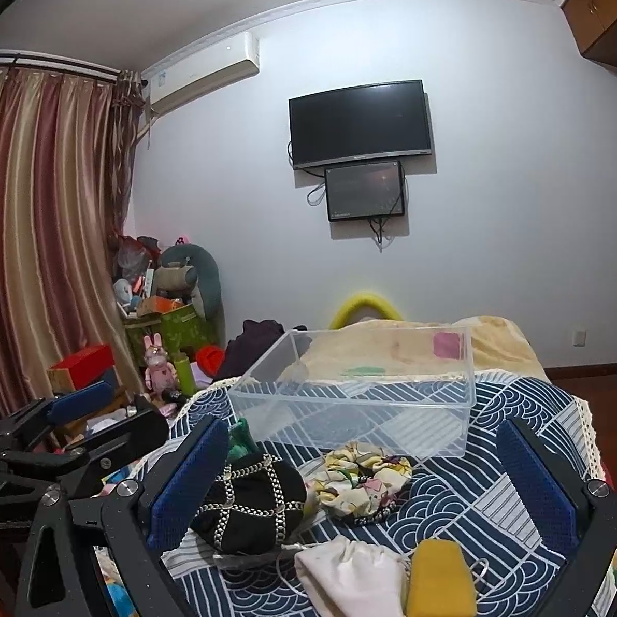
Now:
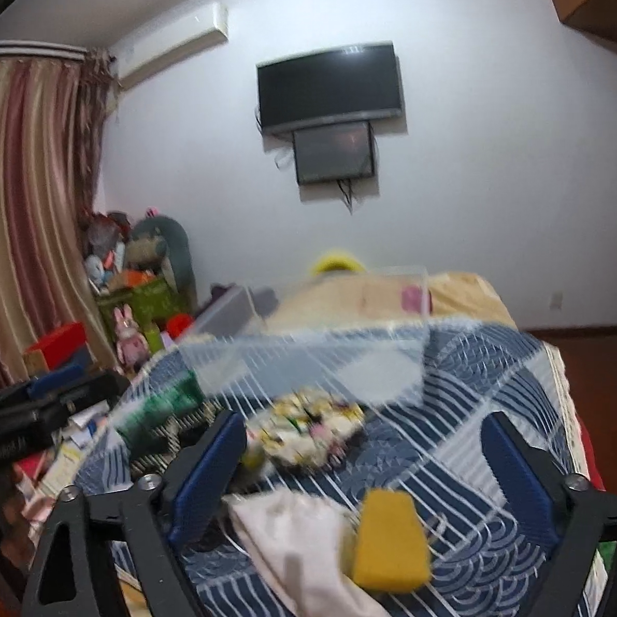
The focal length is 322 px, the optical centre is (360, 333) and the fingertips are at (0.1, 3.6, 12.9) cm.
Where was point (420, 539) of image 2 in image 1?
[468, 581]
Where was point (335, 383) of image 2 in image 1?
[382, 436]
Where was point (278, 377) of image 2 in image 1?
[326, 428]
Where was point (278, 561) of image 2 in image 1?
[345, 603]
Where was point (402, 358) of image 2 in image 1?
[445, 413]
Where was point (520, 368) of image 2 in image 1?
[553, 422]
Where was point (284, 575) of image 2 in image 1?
[351, 615]
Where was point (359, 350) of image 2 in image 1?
[404, 404]
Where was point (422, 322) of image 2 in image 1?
[464, 379]
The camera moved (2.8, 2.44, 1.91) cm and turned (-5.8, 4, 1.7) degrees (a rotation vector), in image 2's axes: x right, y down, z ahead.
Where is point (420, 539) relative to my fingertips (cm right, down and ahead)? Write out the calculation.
Match in image 1: (468, 581)
Lens distortion: too large to triangulate
Depth ≈ 15.0 cm
Right of the camera ≈ 3.4 cm
Down from the camera ≈ 11.5 cm
Offset = (right, down, depth) - fingertips = (3.4, 11.5, 15.0) - (0.1, 3.6, 12.9) = (3.3, 7.9, 2.1) cm
Between the fingers? no
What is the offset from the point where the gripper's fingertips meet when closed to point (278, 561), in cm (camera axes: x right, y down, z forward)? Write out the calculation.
Match in image 1: (345, 603)
Lens distortion: too large to triangulate
Depth ≈ 12.8 cm
Right of the camera ≈ -4.1 cm
Down from the camera ≈ 11.5 cm
Offset = (right, down, depth) - fingertips = (-4.1, 11.5, 12.8) - (0.1, 3.6, 12.9) = (-4.2, 7.9, -0.1) cm
Between the fingers? no
